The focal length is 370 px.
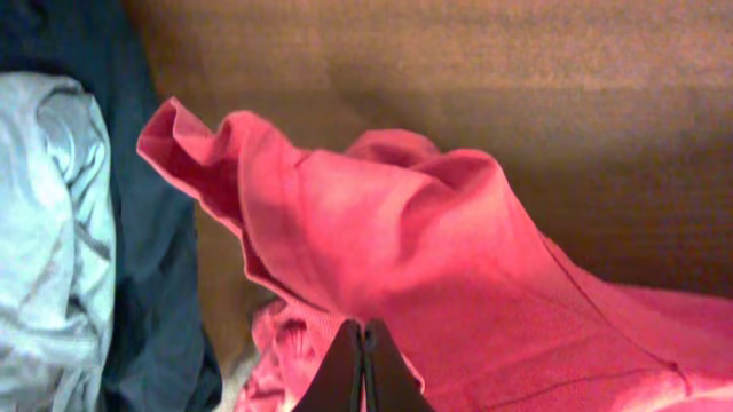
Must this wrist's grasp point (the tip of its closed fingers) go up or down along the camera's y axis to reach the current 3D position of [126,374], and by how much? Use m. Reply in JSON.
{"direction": "down", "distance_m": 0.052}

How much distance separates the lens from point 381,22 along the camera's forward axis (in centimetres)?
22.2

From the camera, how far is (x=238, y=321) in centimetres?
25.6

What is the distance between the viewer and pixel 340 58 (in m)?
0.227

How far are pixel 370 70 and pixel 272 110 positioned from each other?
66mm

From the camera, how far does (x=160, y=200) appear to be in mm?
210

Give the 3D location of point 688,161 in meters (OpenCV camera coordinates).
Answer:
(0.195, -0.028, 0.223)

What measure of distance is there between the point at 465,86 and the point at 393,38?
0.052m

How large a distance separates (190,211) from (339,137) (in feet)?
0.325

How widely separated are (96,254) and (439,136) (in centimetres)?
20.8

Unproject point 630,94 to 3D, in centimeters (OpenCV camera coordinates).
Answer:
(15.6, -6.7, 21.9)

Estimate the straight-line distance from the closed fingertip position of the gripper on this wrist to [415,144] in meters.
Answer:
0.149

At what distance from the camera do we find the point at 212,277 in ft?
0.830

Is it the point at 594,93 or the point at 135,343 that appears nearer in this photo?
the point at 135,343

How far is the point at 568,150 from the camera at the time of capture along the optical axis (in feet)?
0.743

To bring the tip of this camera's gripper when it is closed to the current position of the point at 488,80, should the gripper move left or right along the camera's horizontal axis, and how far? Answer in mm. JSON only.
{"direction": "right", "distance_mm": 74}

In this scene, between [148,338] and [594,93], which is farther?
[594,93]

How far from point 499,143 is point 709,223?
139mm

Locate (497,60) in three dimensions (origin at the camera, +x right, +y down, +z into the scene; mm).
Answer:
(77, -88, 221)

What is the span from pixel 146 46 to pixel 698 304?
37.8 cm

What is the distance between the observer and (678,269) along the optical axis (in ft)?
0.764

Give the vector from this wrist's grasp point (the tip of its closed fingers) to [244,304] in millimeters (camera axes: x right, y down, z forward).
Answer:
(-84, 33, 159)

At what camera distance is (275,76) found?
0.758 ft

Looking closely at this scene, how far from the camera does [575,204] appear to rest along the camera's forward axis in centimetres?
23.1
